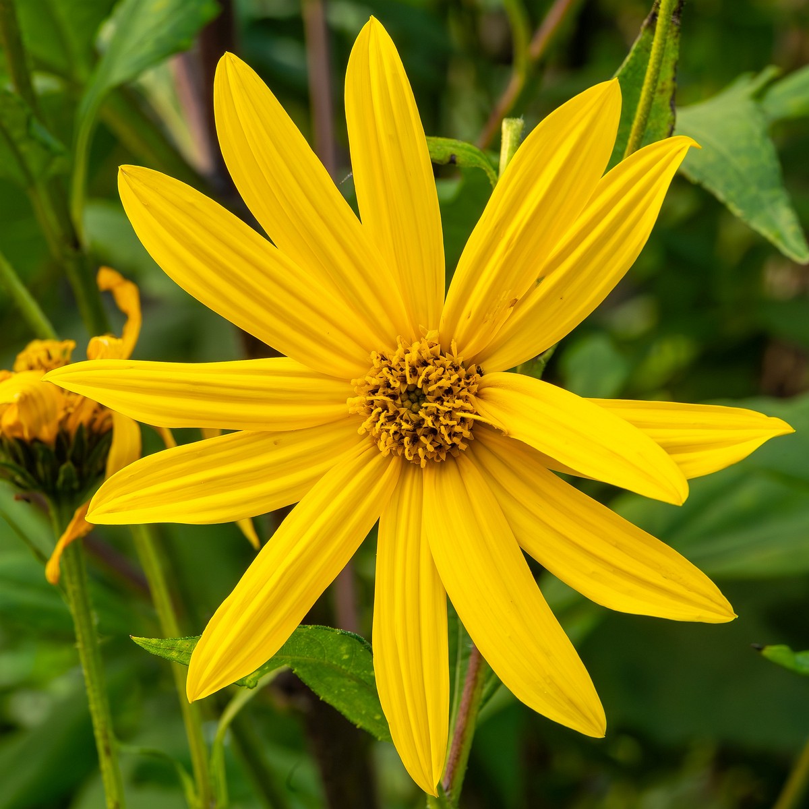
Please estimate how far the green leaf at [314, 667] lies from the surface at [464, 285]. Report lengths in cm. 5 centimetres
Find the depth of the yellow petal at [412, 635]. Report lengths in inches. 6 inches
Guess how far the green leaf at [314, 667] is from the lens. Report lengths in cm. 16 centimetres
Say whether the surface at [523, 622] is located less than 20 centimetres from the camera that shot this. Yep
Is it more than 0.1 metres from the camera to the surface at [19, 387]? Yep
